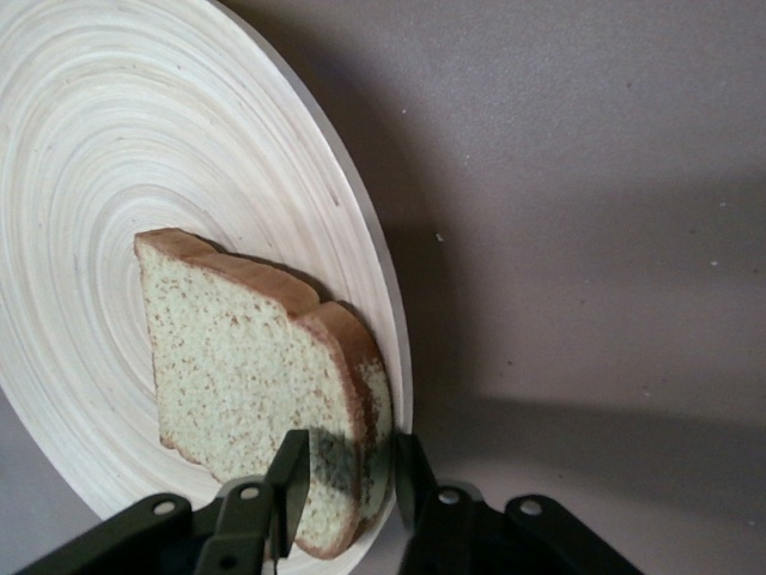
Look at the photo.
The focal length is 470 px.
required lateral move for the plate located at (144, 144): left
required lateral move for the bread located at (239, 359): left
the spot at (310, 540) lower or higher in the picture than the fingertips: lower
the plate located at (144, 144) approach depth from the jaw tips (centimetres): 6.6
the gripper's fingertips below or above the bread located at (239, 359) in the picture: below
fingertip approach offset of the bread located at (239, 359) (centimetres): 1.5
